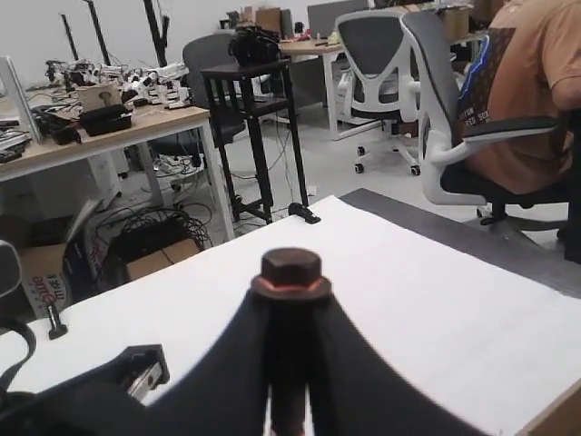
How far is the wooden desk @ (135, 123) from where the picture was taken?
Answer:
Around 5.6 feet.
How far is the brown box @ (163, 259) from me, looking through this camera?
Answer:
Around 6.3 feet.
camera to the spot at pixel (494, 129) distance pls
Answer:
Around 4.5 feet.
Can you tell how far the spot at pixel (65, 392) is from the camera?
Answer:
Around 0.6 feet.
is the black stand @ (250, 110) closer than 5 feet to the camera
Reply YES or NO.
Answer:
NO.
